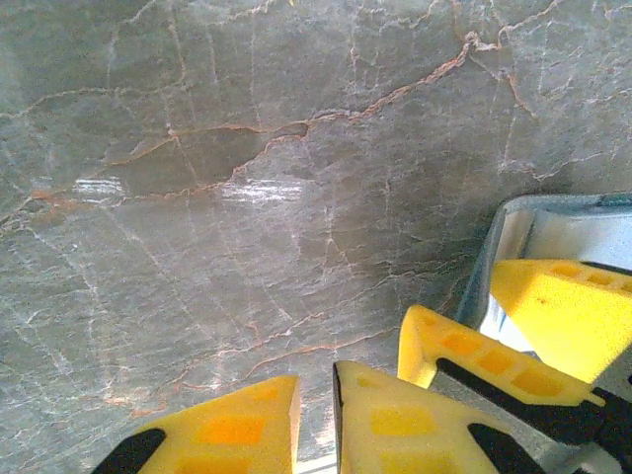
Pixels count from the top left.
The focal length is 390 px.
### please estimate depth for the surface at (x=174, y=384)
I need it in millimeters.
Estimated at 157mm.

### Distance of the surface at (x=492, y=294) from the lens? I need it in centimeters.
Roughly 18.1cm.

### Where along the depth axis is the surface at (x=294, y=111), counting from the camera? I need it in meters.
The surface at (x=294, y=111) sits about 0.108m away.

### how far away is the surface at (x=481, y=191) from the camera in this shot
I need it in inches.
6.1in from the camera.

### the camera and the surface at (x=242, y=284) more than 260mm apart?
no

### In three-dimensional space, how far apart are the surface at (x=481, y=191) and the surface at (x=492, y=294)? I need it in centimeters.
5.6cm

